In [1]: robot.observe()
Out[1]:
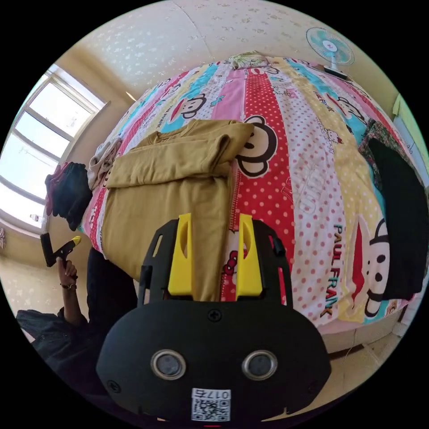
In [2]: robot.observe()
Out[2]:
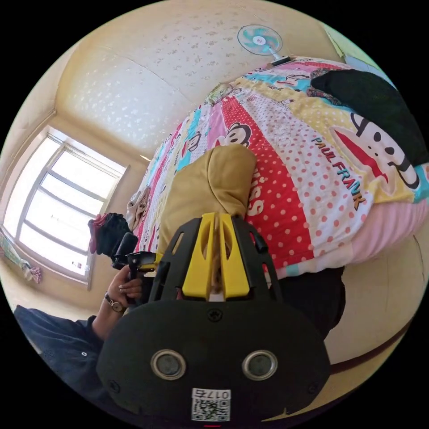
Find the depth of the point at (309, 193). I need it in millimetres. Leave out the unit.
153
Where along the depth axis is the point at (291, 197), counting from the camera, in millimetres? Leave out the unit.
171
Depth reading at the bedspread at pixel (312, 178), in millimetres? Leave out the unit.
156
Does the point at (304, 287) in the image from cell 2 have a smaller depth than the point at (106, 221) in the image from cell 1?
yes
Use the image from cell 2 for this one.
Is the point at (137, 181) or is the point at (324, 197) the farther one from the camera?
point at (137, 181)
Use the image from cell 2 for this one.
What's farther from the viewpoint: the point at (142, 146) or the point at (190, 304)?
point at (142, 146)
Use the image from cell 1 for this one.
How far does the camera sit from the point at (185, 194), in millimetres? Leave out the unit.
241
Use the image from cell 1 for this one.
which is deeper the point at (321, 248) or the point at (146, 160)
point at (146, 160)
